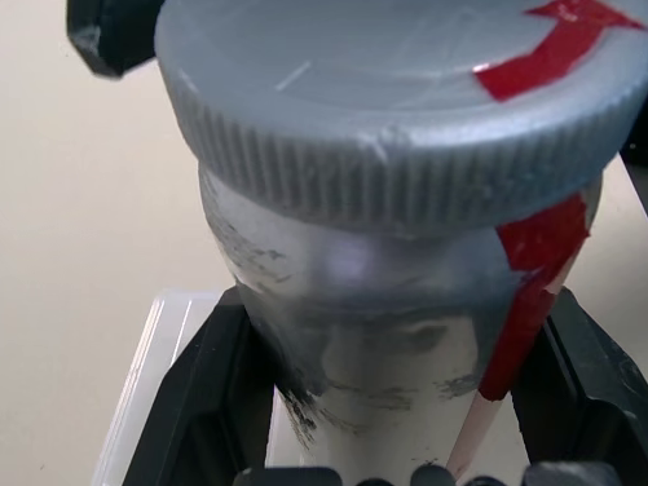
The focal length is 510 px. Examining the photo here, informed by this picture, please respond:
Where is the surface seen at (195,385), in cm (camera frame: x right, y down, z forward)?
(-2.1, 2.4, 8.5)

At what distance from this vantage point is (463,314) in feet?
0.217

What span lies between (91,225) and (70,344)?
0.083m

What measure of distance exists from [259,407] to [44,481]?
0.164 meters

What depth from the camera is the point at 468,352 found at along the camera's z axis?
0.074 m

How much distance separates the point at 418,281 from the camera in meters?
0.062

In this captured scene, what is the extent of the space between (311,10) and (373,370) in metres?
0.050

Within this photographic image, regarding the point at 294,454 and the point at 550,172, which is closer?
the point at 550,172

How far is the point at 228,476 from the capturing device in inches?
3.38

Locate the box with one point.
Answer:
[148,387]

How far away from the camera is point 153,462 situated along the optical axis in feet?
0.237

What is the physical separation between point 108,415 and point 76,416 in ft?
0.045

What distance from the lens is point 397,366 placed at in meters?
0.075

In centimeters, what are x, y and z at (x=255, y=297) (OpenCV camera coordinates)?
(-1.0, 0.8, 7.8)

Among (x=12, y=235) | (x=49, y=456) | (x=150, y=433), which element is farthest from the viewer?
(x=12, y=235)

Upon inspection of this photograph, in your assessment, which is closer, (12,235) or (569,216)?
(569,216)

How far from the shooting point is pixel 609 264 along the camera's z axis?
27.1 cm

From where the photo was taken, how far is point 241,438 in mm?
86
